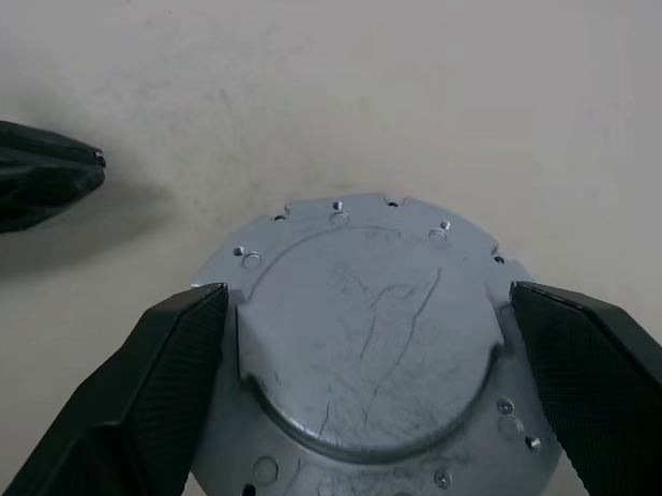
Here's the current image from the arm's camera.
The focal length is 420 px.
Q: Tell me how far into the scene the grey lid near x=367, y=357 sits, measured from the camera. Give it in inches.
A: That's 3.4 in.
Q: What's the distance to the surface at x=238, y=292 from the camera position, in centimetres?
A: 9.9 cm, roughly.
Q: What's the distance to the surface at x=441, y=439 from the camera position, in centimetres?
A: Close to 8.0 cm.
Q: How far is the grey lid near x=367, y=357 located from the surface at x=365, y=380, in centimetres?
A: Just about 0.5 cm.
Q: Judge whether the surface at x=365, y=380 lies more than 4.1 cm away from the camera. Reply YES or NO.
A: YES.
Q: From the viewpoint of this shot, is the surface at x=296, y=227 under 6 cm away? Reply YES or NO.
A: NO.
